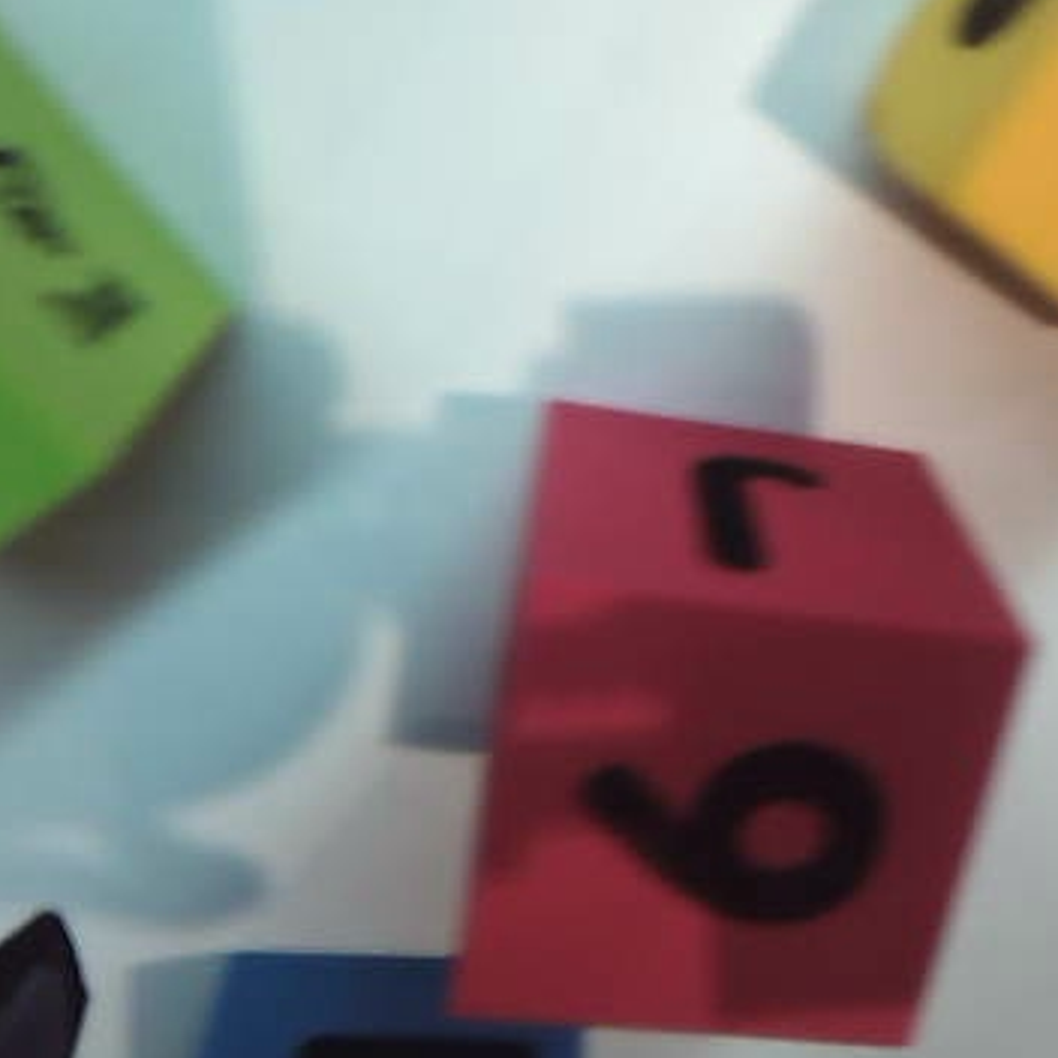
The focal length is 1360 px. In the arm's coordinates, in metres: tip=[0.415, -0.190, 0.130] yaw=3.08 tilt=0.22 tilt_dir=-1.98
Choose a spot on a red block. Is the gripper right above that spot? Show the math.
Red block: at (740, 725)
Where the gripper would land: (609, 739)
Gap right in the image ≈ 0.012 m
Gap up in the image ≈ 0.001 m
Image right, in the arm's axes = (cos(yaw), sin(yaw)) = (cos(3.08), sin(3.08)) = (-0.998, 0.062)
Image up, in the arm's axes = (-sin(yaw), cos(yaw)) = (-0.062, -0.998)
Move = gap right * image right + gap up * image up = 0.012 * (-0.998, 0.062) + 0.001 * (-0.062, -0.998) = (-0.012, 0.000) m
Target = tip + move = (0.415, -0.190) + (-0.012, 0.000) = (0.403, -0.190) m
Distance to move = sqrt((-0.012)^2 + 0.000^2) = 0.012 m
Lined up (within 0.02 m)? 0.012 < 0.02, so yes
